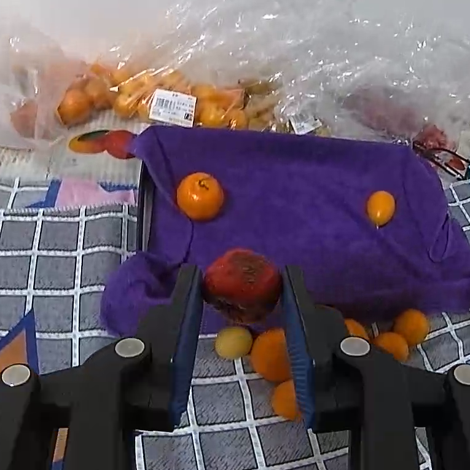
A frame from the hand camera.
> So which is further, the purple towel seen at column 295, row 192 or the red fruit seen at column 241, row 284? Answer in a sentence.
The purple towel is further away.
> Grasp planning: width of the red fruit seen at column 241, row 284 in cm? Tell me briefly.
Maybe 2.4 centimetres.
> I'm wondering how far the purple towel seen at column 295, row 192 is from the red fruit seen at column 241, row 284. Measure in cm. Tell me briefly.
Estimated: 29.7 centimetres.
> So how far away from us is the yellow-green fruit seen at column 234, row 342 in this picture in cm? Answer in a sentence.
It's about 25.4 centimetres away.
